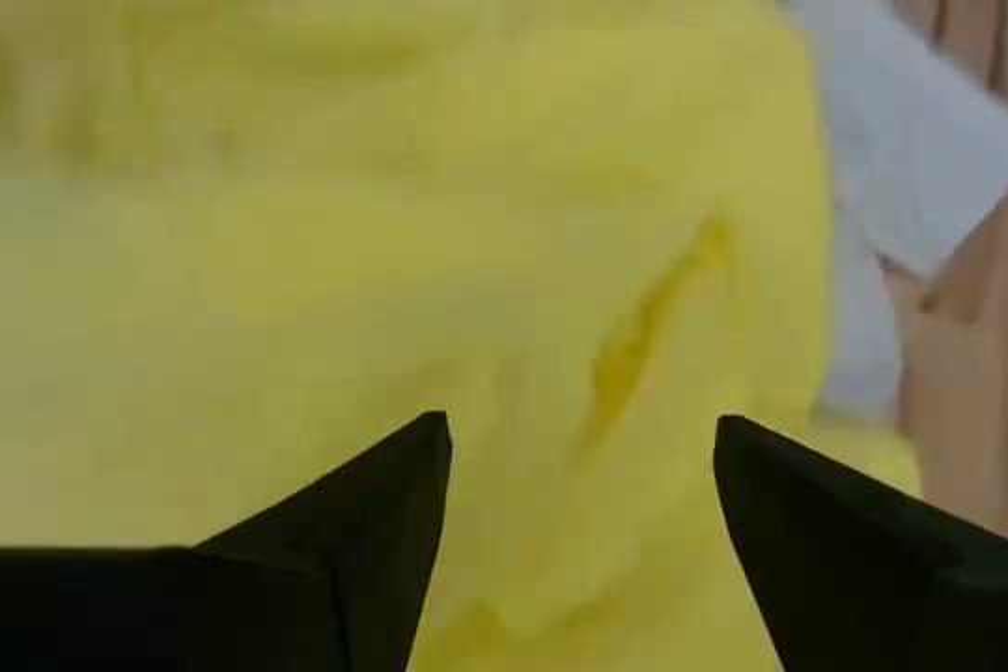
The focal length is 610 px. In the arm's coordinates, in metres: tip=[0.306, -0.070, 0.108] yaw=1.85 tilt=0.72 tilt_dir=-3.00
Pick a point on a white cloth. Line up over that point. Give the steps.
White cloth: pixel (936, 148)
Spot straight below the gripper: (515, 497)
Error right in the image ≈ 0.206 m
Error up in the image ≈ 0.168 m
Image right, in the arm's axes = (cos(yaw), sin(yaw)) = (cos(1.85), sin(1.85)) = (-0.276, 0.961)
Image up, in the arm's axes = (-sin(yaw), cos(yaw)) = (-0.961, -0.276)
Move = error right * image right + error up * image up = 0.206 * (-0.276, 0.961) + 0.168 * (-0.961, -0.276) = (-0.218, 0.152) m
New position = tip + move = (0.306, -0.070) + (-0.218, 0.152) = (0.088, 0.082) m
Length of the move = sqrt((-0.218)^2 + 0.152^2) = 0.266 m
Lined up already (within 0.02 m)? 0.266 >= 0.02, so no
